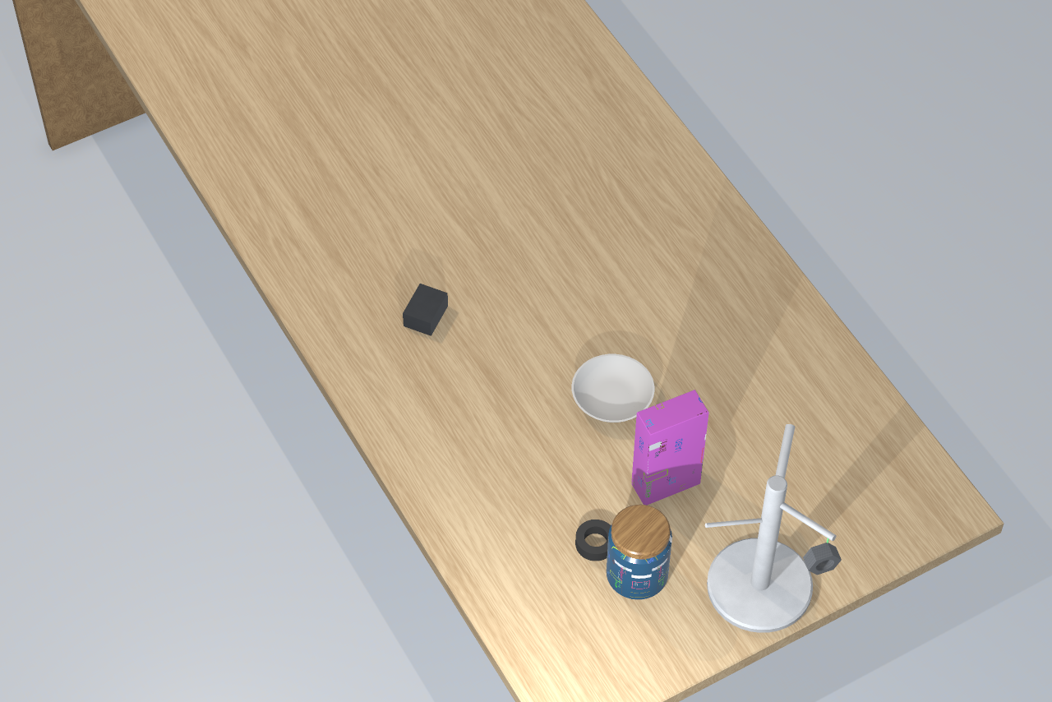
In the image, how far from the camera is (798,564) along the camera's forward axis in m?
3.162

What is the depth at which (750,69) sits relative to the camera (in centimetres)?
478.2

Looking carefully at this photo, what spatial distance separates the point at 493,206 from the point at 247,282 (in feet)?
3.429

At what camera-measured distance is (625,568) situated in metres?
3.080

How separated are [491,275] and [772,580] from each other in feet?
2.139

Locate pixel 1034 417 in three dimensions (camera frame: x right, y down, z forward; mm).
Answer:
(935, 122, 4287)

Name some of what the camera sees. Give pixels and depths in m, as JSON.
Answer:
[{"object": "jar", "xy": [639, 551], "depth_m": 3.049}]

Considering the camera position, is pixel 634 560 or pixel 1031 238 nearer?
pixel 634 560

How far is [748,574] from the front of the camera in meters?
3.152

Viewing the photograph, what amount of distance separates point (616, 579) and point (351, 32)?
43.54 inches

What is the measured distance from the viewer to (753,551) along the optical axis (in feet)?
10.411

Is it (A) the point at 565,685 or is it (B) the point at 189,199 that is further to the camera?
(B) the point at 189,199

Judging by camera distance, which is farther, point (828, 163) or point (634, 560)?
point (828, 163)

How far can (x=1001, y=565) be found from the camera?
4106 mm

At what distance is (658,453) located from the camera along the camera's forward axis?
313.2cm

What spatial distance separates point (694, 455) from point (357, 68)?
3.053 feet

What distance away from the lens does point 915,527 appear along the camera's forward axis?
10.541 feet

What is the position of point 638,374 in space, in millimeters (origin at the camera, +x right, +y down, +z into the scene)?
(161, 34, 3343)
